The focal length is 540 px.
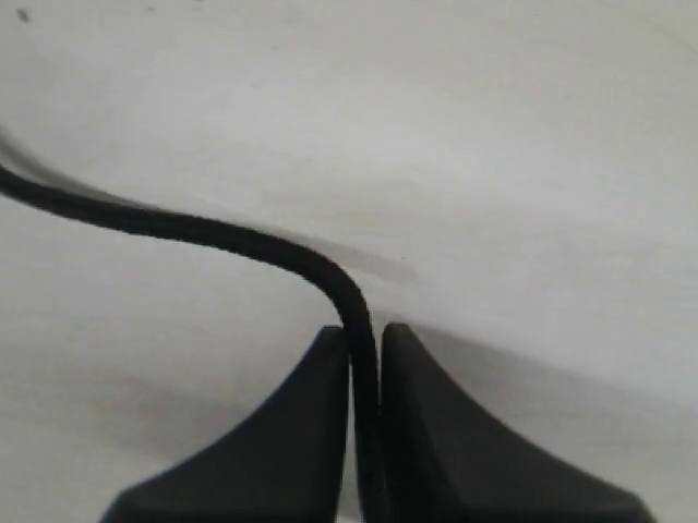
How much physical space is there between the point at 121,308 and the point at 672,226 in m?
0.183

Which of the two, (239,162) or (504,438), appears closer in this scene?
(504,438)

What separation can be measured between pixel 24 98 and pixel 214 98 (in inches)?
2.52

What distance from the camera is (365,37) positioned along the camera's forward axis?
18.0 cm

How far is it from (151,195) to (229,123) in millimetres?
36

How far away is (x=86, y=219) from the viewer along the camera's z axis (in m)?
0.181

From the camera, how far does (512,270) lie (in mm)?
178

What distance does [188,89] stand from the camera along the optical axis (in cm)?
18.1

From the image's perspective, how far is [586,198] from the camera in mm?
178

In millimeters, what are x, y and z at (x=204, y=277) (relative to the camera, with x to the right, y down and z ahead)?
(-48, 13, 180)

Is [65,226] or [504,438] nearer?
[504,438]

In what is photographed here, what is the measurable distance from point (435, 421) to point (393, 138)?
11.9 cm

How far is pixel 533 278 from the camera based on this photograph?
17.8 cm

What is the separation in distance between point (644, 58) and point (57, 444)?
23.2cm

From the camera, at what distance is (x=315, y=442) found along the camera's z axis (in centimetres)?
6.9

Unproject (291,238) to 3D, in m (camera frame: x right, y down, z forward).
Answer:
(-0.019, 0.000, 0.180)

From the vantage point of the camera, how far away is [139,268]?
0.181 meters

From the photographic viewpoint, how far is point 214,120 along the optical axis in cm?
18.1

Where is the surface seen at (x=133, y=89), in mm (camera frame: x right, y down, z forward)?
(-72, -50, 182)

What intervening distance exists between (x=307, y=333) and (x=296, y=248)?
0.094 ft

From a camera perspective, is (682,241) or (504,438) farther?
(682,241)
